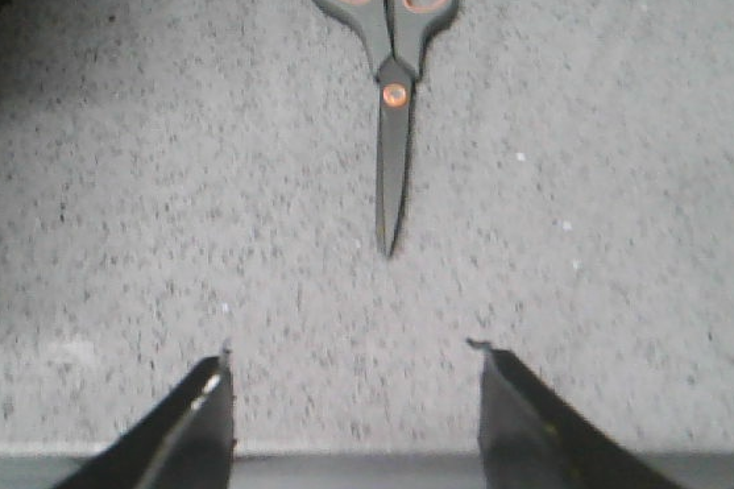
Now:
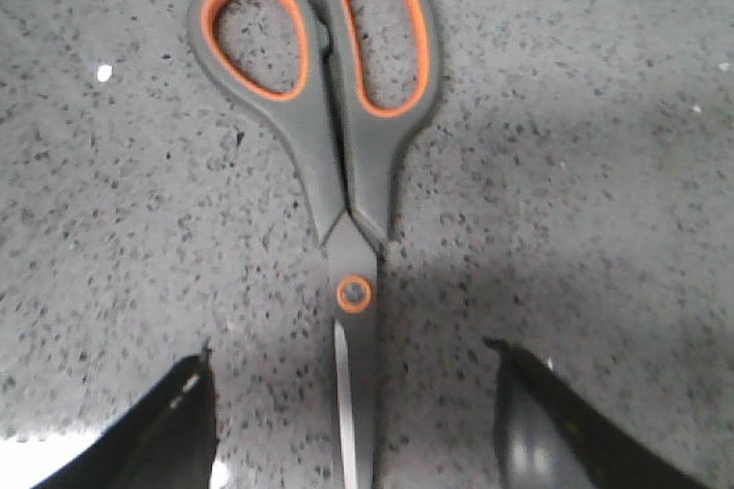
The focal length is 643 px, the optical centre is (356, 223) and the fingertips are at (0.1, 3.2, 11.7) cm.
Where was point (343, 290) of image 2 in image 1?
[387, 90]
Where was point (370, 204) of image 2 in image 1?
[408, 54]
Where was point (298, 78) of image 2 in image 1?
out of view
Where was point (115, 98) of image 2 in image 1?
[257, 11]
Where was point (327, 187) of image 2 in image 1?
[381, 43]
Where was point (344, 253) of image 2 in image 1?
[390, 78]
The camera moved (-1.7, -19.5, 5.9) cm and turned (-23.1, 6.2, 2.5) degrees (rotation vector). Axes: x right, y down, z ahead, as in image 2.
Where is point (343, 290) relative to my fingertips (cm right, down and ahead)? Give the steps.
In image 1: (387, 90)
Lens distortion: small
Without the rotation = (387, 90) rotated by (23.1, -6.2, -2.5) degrees = (302, -224)
Parallax in y = -224 - 290 = -514 px
Pixels from centre = -224 - 223 = -447 px
Depth = (focal length * move down - pixels from centre * move ahead) / parallax = (643 * (-19.5) - (-447) * 5.9) / (-514) = (-12538.5 - (-2637.3)) / (-514) = -9901.2 / (-514) = 19.3 cm
Right of the camera = (x - centre x) * depth / focal length = (343 - 356) * 19.3 / 643 = -0.4 cm
Down from the camera = (y - centre y) * depth / focal length = (290 - 223) * 19.3 / 643 = 2.0 cm
Offset = (right, down, depth) - fingertips = (-0.4, 2.0, 19.3) - (0.1, 3.2, 11.7) = (-0.5, -1.2, 7.6) cm
Would the fingertips close on that exact spot? no
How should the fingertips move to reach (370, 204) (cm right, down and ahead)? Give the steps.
In image 1: (408, 54)
Lens distortion: small
Without the rotation = (408, 54) rotated by (23.1, -6.2, -2.5) degrees = (325, -277)
Parallax in y = -277 - 204 = -481 px
Pixels from centre = -277 - 223 = -500 px
Depth = (focal length * move down - pixels from centre * move ahead) / parallax = (643 * (-19.5) - (-500) * 5.9) / (-481) = (-12538.5 - (-2950)) / (-481) = -9588.5 / (-481) = 19.9 cm
Right of the camera = (x - centre x) * depth / focal length = (370 - 356) * 19.9 / 643 = 0.4 cm
Down from the camera = (y - centre y) * depth / focal length = (204 - 223) * 19.9 / 643 = -0.6 cm
Offset = (right, down, depth) - fingertips = (0.4, -0.6, 19.9) - (0.1, 3.2, 11.7) = (0.3, -3.8, 8.2) cm
Would the fingertips close on that exact spot? no
